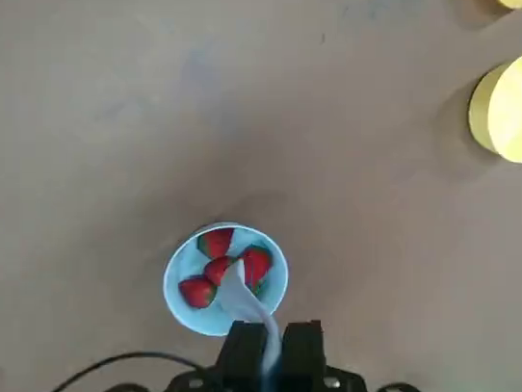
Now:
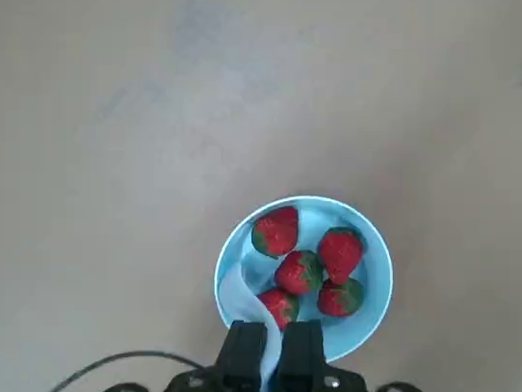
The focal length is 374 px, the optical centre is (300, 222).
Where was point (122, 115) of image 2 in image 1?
[119, 121]
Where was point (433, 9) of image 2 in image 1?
[362, 117]
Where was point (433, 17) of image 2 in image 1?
[360, 123]
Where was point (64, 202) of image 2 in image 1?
[48, 174]
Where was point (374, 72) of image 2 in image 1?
[312, 147]
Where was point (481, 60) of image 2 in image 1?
[380, 159]
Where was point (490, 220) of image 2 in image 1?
[356, 261]
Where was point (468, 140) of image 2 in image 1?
[357, 207]
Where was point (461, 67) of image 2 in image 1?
[367, 160]
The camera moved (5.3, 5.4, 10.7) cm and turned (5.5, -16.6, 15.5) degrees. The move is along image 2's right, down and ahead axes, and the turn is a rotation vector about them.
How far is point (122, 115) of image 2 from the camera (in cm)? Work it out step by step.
Match in image 1: (119, 121)
Lens distortion: small
Corrected for the turn = (119, 121) rotated by (-5.5, 16.6, -15.5) degrees = (227, 198)
Shift in x = 227 - 122 = 105 px
Pixels from centre = 227 - 300 = -73 px
Depth = (focal length · move right - pixels from centre · move ahead) / shift = (374 · 5.3 - (-73) · 10.7) / 105 = (1982.2 - (-781.1)) / 105 = 2763.3 / 105 = 26.3 cm
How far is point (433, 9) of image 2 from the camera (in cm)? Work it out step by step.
Match in image 1: (362, 117)
Lens distortion: small
Corrected for the turn = (362, 117) rotated by (-5.5, 16.6, -15.5) degrees = (449, 119)
Shift in y = 119 - 9 = 110 px
Pixels from centre = 119 - 222 = -103 px
Depth = (focal length · move down - pixels from centre · move ahead) / shift = (374 · 5.4 - (-103) · 10.7) / 110 = (2019.6 - (-1102.1)) / 110 = 3121.7 / 110 = 28.4 cm
